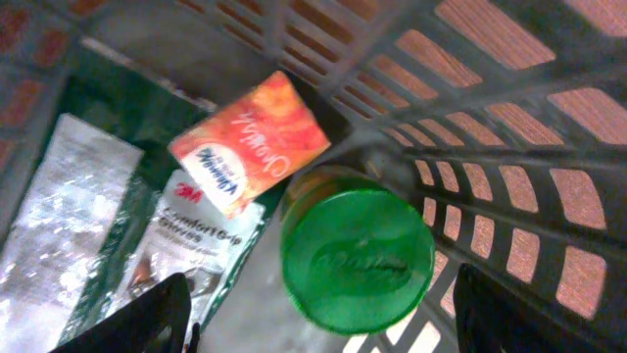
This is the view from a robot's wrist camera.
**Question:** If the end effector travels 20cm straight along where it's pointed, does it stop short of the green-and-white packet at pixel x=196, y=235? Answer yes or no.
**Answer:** no

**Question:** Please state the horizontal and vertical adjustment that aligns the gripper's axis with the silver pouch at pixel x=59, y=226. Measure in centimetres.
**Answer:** left by 13.3, down by 2.3

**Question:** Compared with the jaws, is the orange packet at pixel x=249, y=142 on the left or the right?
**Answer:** left

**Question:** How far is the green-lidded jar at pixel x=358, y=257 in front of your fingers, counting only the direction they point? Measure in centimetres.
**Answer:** 2.3

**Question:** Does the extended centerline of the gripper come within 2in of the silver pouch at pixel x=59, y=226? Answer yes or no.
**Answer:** no

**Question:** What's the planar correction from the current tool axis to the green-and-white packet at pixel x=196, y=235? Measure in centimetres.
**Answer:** left by 6.3, down by 3.1

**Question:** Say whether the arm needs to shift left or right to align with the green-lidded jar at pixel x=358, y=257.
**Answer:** right

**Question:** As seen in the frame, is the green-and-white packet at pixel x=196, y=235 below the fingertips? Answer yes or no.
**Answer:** no

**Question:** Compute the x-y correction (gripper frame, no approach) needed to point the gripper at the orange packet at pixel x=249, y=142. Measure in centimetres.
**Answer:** left by 3.0, up by 2.0

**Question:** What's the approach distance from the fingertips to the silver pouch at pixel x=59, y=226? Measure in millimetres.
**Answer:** 65

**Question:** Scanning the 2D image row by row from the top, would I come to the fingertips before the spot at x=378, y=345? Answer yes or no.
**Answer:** yes

